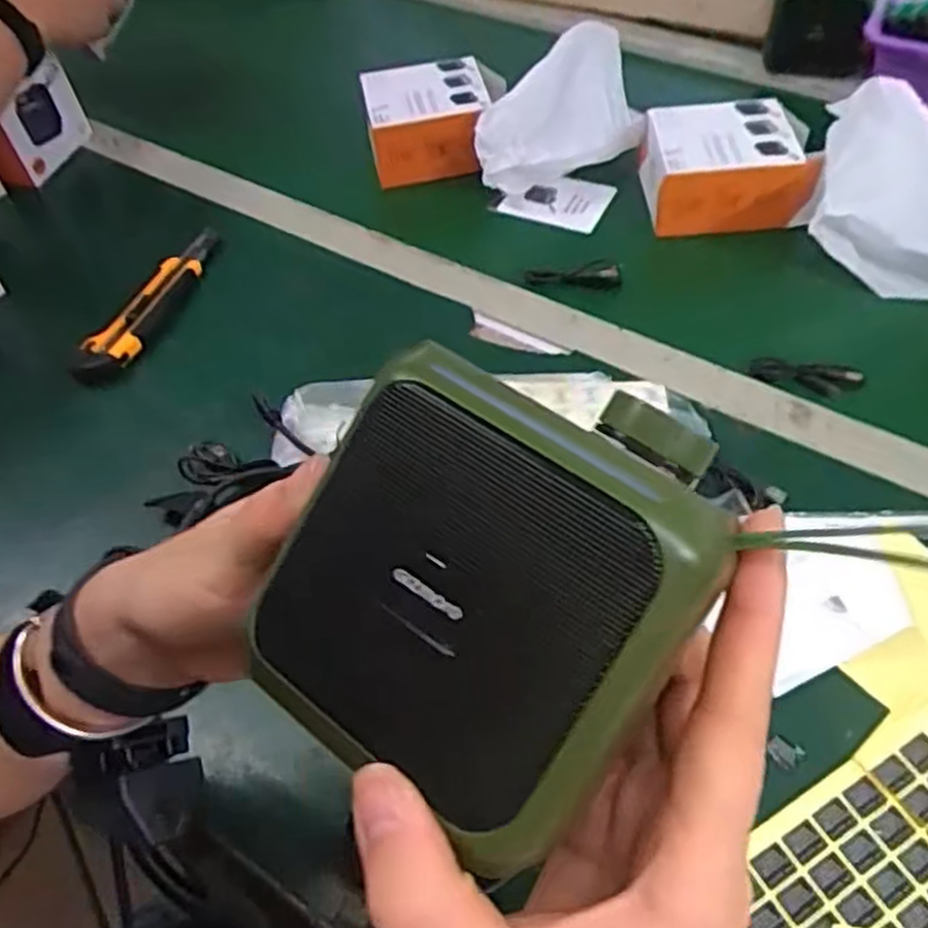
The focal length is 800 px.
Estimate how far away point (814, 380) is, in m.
0.57
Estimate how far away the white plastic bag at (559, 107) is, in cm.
72.4
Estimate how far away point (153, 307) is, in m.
0.65
